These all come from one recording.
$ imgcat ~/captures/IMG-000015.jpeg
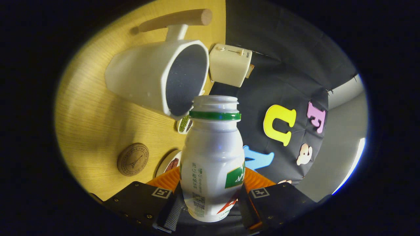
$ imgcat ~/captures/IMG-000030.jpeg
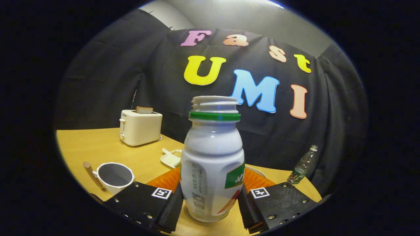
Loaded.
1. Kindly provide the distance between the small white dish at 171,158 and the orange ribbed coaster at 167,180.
Approximately 28.5 cm
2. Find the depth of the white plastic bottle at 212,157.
Approximately 6.9 cm
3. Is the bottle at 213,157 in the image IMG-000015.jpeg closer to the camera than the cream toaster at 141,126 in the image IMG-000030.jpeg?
Yes
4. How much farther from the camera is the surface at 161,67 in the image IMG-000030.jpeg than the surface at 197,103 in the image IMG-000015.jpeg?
63.5 cm
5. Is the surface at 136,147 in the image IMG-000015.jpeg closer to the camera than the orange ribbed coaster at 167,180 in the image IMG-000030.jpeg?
No
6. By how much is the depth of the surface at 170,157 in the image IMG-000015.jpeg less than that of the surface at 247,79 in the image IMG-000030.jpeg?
32.9 cm
